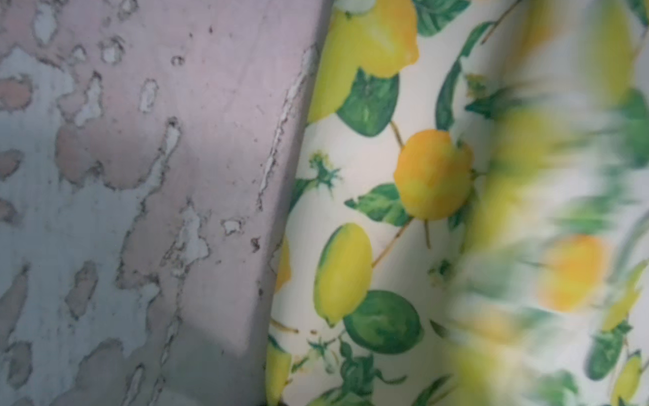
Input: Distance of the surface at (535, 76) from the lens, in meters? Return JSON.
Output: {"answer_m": 0.096}
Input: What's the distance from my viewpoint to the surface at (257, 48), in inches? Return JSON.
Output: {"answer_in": 3.2}
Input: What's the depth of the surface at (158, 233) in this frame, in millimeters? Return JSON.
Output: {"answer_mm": 76}
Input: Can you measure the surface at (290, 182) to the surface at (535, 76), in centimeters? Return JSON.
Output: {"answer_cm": 6.8}
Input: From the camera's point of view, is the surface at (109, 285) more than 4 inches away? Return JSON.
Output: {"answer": false}
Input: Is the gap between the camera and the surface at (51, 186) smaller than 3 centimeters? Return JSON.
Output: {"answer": false}
